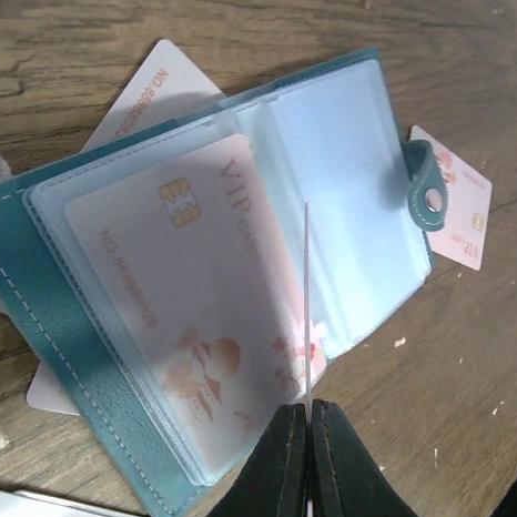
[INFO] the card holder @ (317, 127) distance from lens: 0.149 m
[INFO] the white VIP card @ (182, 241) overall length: 0.086 m
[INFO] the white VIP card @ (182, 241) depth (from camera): 0.116 m
